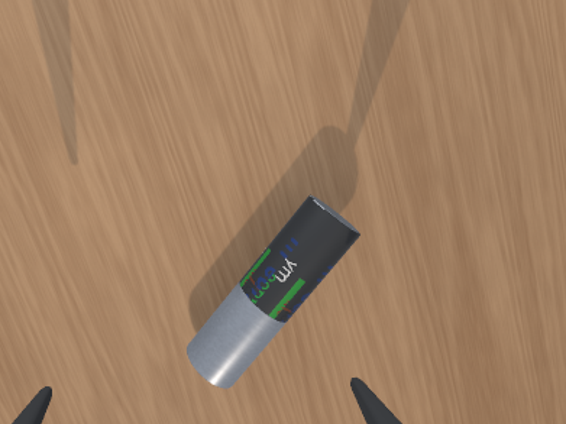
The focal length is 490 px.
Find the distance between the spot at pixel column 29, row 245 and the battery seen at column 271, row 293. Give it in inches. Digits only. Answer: 3.4
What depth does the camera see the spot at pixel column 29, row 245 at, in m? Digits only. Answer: 0.162
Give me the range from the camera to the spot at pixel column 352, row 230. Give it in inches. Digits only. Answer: 6.3
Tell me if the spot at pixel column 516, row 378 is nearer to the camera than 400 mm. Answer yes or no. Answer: yes
